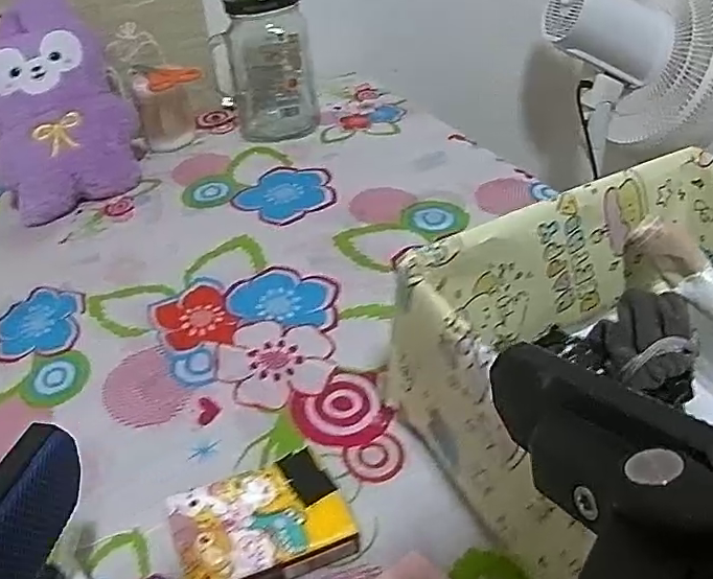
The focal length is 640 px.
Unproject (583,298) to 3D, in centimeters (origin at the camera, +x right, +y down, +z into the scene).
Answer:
(11.8, 0.6, 32.0)

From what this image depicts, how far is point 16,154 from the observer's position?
50.1 cm

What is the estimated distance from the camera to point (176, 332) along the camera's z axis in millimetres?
395

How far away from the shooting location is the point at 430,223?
0.464 meters

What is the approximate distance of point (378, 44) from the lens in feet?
2.481

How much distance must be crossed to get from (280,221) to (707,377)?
1.051ft

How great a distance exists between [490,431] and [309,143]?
0.426 metres

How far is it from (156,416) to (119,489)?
0.051m

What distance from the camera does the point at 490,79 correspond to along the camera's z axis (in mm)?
859

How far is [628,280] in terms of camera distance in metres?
0.327

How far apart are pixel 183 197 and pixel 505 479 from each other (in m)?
0.404

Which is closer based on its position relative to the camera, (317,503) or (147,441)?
(317,503)

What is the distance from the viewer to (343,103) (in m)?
0.663

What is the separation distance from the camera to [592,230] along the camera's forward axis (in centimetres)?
30.1

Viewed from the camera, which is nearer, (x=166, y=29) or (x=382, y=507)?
(x=382, y=507)

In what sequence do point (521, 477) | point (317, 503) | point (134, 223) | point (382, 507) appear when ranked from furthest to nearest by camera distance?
1. point (134, 223)
2. point (382, 507)
3. point (317, 503)
4. point (521, 477)

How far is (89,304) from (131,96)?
308 millimetres

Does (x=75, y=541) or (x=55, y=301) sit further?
(x=55, y=301)

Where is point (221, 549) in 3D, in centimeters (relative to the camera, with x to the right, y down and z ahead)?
(-5.4, 10.7, 24.5)

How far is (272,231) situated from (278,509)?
0.258 metres

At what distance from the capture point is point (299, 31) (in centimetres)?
56.0

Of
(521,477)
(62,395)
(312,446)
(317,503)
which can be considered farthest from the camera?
(62,395)

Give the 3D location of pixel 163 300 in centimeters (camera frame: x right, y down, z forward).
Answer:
(-13.0, 0.8, 42.2)
